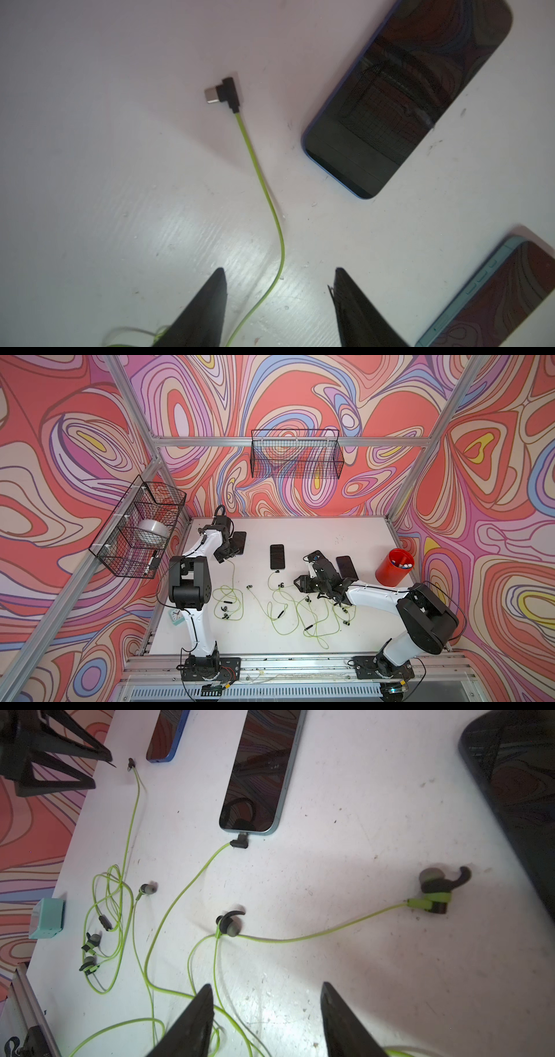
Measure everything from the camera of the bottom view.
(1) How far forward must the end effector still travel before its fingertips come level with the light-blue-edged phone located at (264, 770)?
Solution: about 16.3cm
